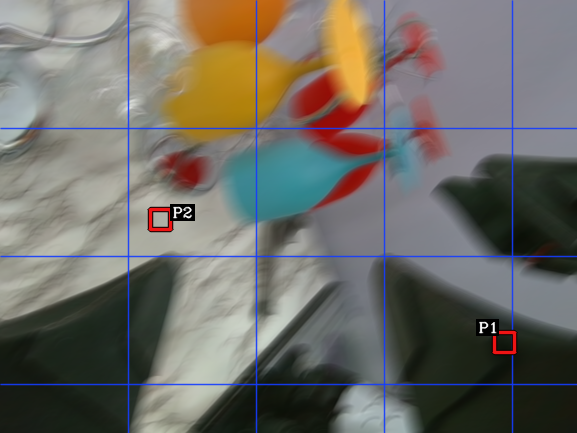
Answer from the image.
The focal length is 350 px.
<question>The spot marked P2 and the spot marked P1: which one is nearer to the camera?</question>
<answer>The spot marked P1</answer>
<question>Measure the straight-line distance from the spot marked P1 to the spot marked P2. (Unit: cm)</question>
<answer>48.2 centimeters</answer>
